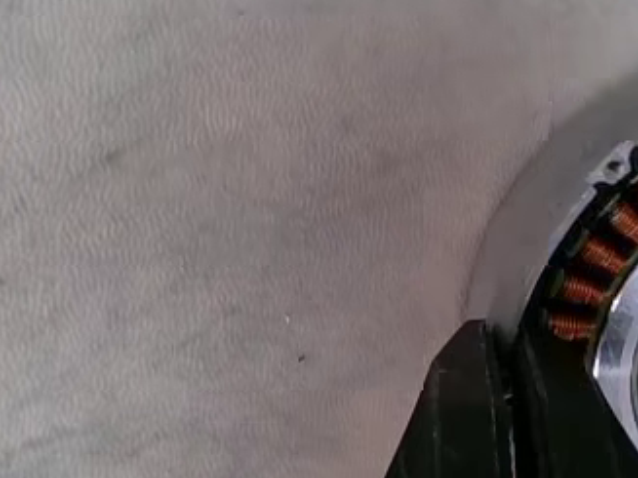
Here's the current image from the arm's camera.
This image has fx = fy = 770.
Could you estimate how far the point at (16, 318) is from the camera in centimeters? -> 9.4
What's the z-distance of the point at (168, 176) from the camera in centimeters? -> 9.3
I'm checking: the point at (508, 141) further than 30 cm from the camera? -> no
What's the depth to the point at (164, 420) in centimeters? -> 10.2
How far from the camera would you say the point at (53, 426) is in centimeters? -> 9.8
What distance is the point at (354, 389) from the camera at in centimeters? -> 10.9
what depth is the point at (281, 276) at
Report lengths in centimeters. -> 10.1
